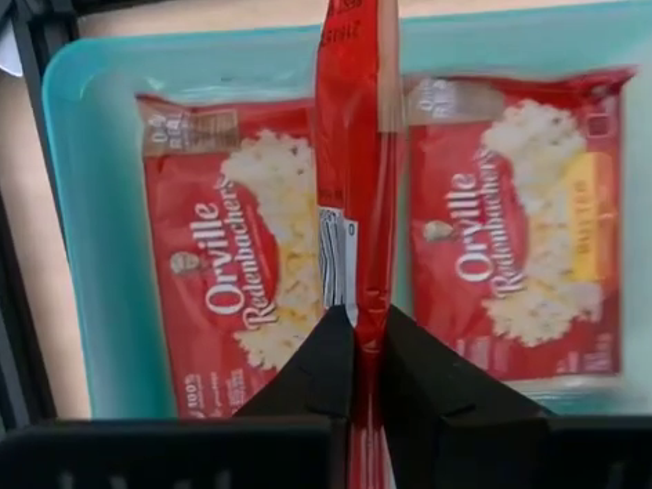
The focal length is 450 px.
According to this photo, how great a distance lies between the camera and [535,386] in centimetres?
22.4

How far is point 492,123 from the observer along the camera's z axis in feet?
0.69

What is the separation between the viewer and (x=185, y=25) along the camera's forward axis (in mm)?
215

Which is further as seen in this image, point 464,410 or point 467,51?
point 467,51

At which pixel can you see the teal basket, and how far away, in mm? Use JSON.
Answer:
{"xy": [84, 205], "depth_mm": 190}

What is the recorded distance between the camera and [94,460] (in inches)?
1.36

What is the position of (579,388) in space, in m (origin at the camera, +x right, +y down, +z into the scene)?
(0.131, 0.075, 0.230)

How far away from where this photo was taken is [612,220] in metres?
0.22

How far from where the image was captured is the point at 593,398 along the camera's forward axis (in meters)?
0.23

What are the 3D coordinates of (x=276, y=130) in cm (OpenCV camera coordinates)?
(-2.3, -5.2, 20.7)

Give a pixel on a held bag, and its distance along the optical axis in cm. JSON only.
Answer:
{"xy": [355, 151], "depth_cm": 8.9}

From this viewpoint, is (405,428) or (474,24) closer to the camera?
(405,428)

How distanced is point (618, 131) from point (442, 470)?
0.21m

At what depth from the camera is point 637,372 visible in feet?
0.78

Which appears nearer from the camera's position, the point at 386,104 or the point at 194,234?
the point at 386,104

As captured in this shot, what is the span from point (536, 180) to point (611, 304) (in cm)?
7.5

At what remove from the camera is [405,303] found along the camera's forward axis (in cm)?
21.9

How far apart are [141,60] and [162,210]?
0.07 meters

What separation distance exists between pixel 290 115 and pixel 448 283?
109mm
